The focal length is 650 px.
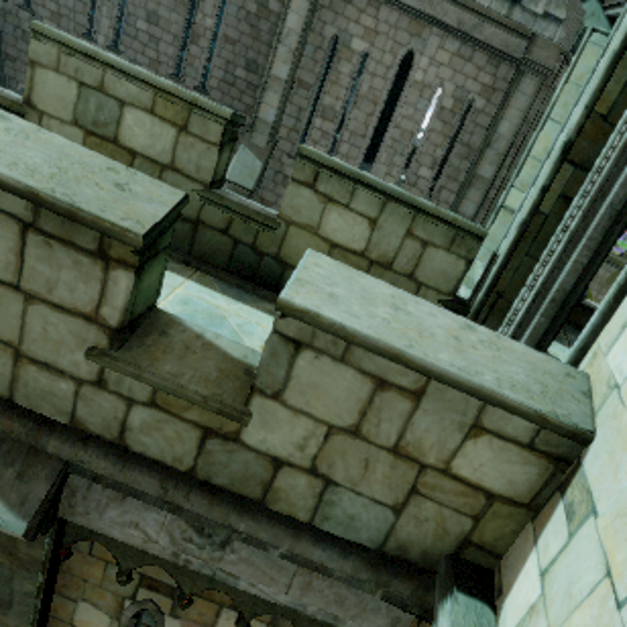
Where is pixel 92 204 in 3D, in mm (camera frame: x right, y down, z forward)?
(-1183, -547, 3776)

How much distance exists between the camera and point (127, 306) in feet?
12.9

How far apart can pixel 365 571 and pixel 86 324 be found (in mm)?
2331

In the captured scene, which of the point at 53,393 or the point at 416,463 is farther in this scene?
the point at 53,393

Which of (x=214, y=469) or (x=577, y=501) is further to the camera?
(x=214, y=469)

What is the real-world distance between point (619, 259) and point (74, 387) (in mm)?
35831

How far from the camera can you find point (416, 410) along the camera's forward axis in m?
3.77

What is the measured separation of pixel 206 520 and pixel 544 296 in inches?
151

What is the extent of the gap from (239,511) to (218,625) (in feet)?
5.41

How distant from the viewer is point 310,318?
144 inches

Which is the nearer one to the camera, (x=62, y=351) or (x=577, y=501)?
(x=577, y=501)

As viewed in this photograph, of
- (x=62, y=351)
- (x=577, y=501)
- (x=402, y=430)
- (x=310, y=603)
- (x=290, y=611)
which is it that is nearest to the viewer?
(x=577, y=501)

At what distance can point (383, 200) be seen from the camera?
6825mm

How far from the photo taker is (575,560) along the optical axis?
311 cm

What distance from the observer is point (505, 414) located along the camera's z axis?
12.0 ft

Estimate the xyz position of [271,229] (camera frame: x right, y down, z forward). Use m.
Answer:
(-0.42, -0.82, 7.18)

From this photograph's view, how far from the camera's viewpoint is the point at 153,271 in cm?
417

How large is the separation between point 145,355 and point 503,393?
2.18 meters

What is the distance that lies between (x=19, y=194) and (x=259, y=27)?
2195 cm

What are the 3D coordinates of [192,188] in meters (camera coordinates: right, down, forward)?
(-1.23, -1.22, 7.19)

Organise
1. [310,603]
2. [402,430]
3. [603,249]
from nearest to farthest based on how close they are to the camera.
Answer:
1. [402,430]
2. [310,603]
3. [603,249]

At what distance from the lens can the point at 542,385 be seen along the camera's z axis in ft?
12.4

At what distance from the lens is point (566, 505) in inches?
138
